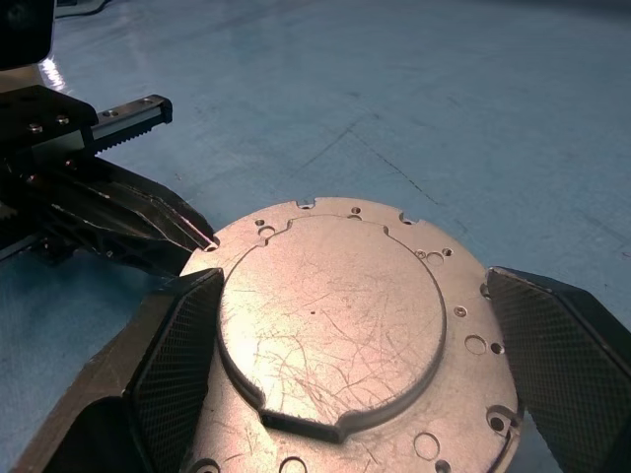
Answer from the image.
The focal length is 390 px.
Q1. What's the depth of the surface at (393, 384) in this frame? In m, please.
A1. 0.079m

Q2. Please tell me the depth of the surface at (579, 139) as seen from the camera. In m, please.
A2. 0.219m

Q3. Could you estimate how far the lid at (336, 346) is from the camera? In m, please.
A3. 0.086m

Q4. Farther one, the surface at (161, 198) or the surface at (385, 368)?
A4. the surface at (161, 198)

Q5. Range to the surface at (462, 103)? In m, please.
A5. 0.261m

